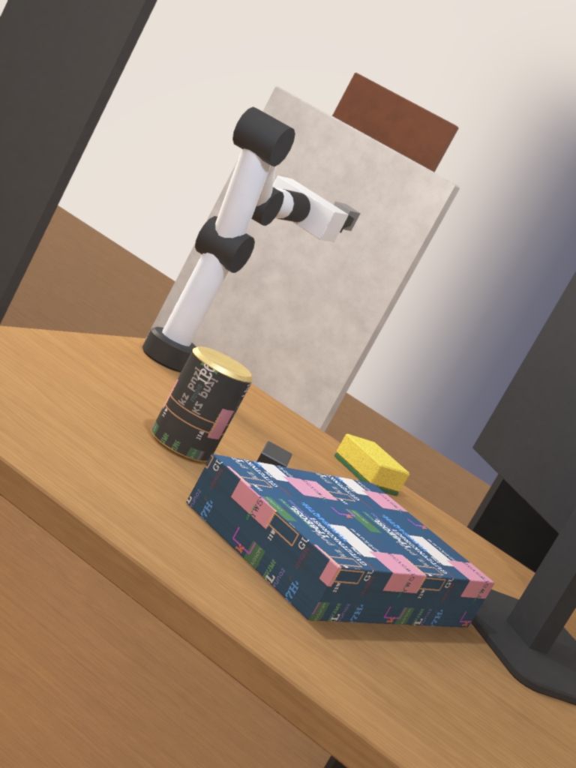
Query: How far apart are the box @ column 337, row 546 and the sponge @ column 371, row 464 in real space, point to point? Answer in cm. Digits only.
Result: 49
Query: How far off is the can @ column 202, row 404 from whoever took this picture? Answer in cm. Digits only.
Result: 138
Query: The box @ column 337, row 546 is less than 200 centimeters from camera, true?
Result: yes
Query: Need depth of point column 291, row 272 from the camera. Answer in cm. Digits only.
Result: 364
Query: Estimate how far from the lens the sponge @ column 371, row 464 is. Answer in cm. Digits only.
Result: 167
Query: Given point column 204, row 401 and point column 473, row 485, return the one closer to the camera.
Result: point column 204, row 401
Query: Please determine whether point column 361, row 427 is closer to the camera than point column 197, row 334.
Result: no
